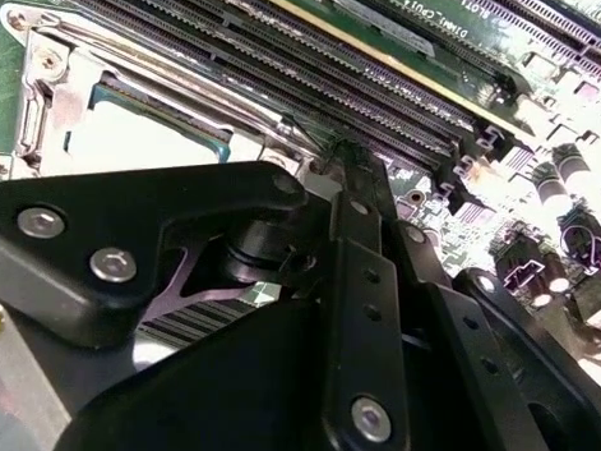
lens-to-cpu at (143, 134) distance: 15.0 cm
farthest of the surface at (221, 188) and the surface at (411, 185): The surface at (411, 185)
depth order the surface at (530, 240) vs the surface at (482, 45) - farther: The surface at (530, 240)
